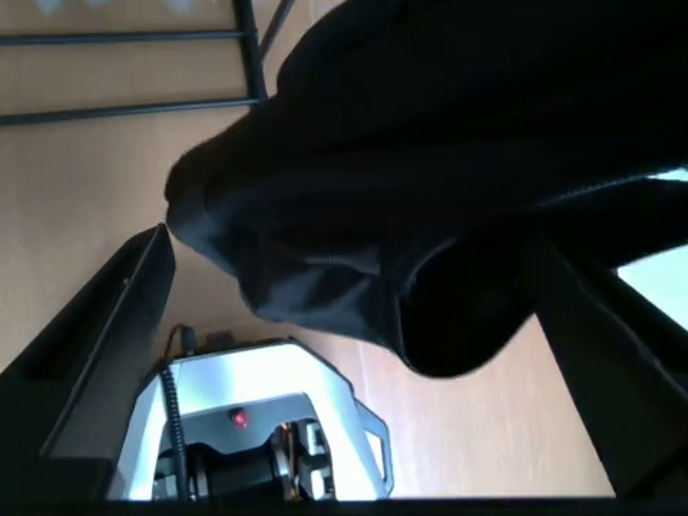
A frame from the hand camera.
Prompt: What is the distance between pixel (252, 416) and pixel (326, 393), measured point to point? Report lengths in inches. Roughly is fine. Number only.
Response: 6

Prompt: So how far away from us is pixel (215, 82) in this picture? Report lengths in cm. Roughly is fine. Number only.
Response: 113

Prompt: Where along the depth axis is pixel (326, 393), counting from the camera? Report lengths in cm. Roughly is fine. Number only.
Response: 91

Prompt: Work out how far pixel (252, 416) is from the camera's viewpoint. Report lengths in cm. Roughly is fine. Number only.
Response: 88

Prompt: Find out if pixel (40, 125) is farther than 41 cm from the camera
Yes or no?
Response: yes

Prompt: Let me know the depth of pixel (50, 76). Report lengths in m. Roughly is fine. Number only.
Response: 0.99

